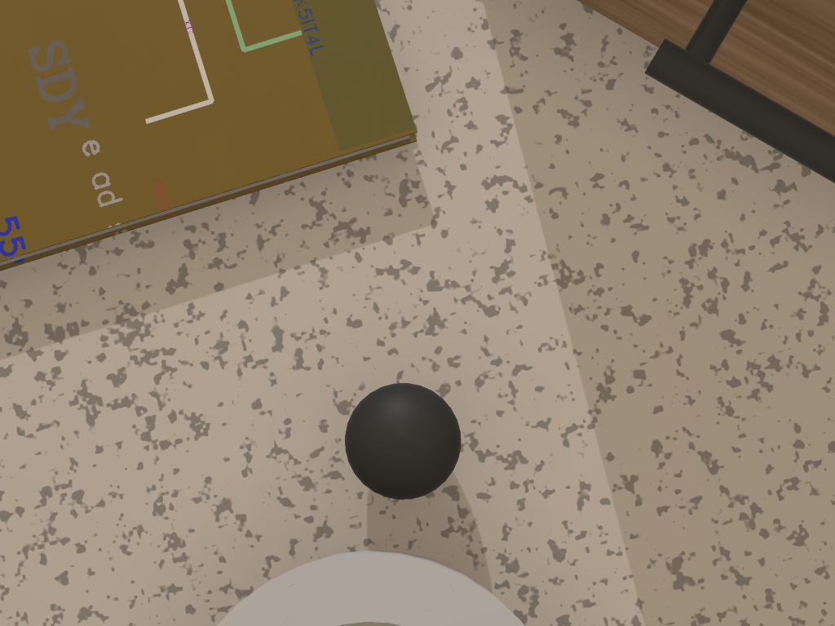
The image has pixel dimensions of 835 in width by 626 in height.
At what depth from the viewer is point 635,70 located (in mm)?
525

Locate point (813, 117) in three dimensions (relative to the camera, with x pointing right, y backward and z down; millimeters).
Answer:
(124, -500, -61)

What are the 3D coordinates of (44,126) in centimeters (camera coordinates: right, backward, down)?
(-11.9, -50.9, -5.9)

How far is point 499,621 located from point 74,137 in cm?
20.3

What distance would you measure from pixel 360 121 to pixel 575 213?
76mm

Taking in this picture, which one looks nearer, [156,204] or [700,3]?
[700,3]

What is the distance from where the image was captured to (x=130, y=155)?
508 mm

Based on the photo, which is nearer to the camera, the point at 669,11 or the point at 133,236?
the point at 669,11

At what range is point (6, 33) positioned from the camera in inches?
20.19

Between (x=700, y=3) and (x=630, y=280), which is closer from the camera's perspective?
(x=700, y=3)

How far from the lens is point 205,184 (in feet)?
1.663

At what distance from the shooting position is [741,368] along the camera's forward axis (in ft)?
1.683

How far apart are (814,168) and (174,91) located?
8.03 inches

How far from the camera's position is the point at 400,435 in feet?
1.554

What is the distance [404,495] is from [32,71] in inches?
7.12

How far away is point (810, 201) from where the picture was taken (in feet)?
1.706

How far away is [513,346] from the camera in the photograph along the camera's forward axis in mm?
514
